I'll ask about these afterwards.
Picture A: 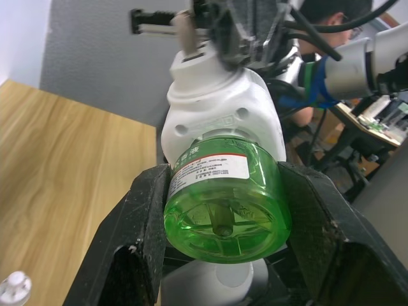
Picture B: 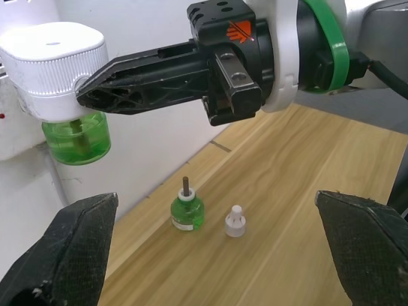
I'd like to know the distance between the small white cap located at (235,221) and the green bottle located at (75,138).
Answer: 234mm.
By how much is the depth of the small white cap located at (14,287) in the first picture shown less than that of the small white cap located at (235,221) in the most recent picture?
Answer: 141mm.
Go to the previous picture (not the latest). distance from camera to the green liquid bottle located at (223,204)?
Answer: 78mm.
